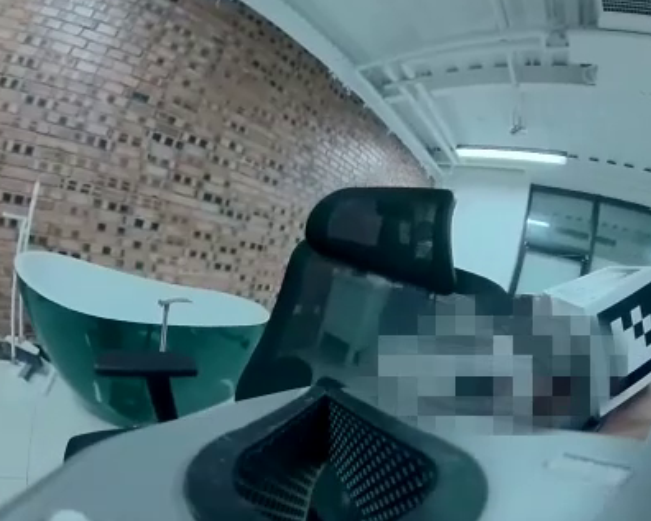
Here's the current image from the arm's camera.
Estimate how far from the lens the point at <237, 360> is. Roughly is fine.
Answer:
Roughly 4 ft.
Quick one: the point at <457, 244> nearer the lens than the point at <219, 74>? Yes or no?
Answer:
No.
Can you tell how far the point at <441, 152> is from the camera? Roughly is fine.
Answer:
Estimated at 10 ft.
Distance from camera: which is greater, the point at <308, 193> or the point at <217, 301>?
Answer:
It would be the point at <308, 193>.
the camera and the point at <209, 332> less than 1 ft apart? Yes or no?
Answer:
No.
What's the 3D distance the point at <217, 301> to the point at <219, 74>? Roughly is fine.
Answer:
4 ft or so.
